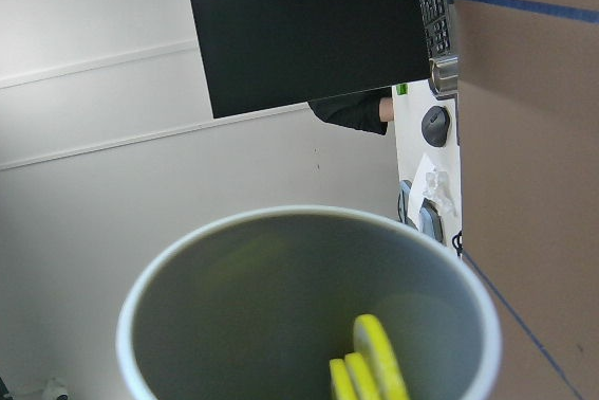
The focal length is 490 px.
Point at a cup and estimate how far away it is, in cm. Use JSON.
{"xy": [236, 319], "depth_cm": 14.1}
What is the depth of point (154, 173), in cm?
272.5
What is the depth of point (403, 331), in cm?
14.0
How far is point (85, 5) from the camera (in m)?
2.40
